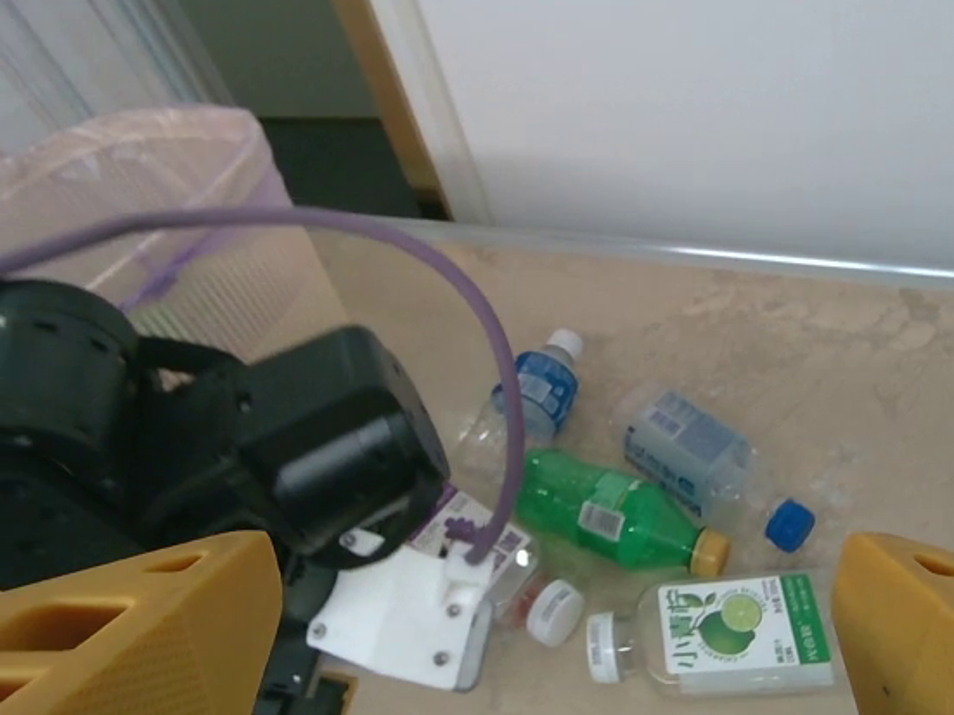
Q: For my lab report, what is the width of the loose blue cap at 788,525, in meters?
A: 0.027 m.
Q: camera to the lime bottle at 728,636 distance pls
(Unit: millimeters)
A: 401 mm.
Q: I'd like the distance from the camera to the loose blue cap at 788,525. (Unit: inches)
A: 17.5 in.
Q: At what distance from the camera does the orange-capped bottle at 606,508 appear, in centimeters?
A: 45.9 cm.
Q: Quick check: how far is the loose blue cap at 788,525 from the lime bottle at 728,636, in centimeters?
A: 8.5 cm.
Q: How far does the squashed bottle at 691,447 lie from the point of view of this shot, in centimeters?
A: 48.4 cm.
